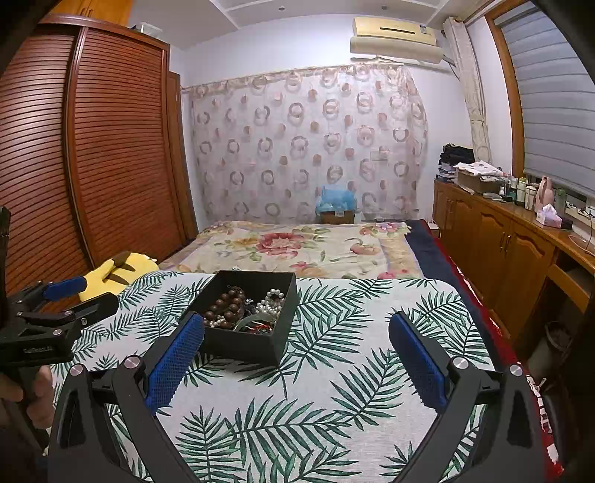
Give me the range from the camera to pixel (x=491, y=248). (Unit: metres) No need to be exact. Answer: 1.1 meters
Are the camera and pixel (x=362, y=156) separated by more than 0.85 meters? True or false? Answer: True
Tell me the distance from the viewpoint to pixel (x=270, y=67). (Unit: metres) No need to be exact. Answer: 1.6 meters
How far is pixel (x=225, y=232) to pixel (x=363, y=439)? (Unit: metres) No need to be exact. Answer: 1.4 meters
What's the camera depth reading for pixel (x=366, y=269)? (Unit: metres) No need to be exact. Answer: 1.0 meters
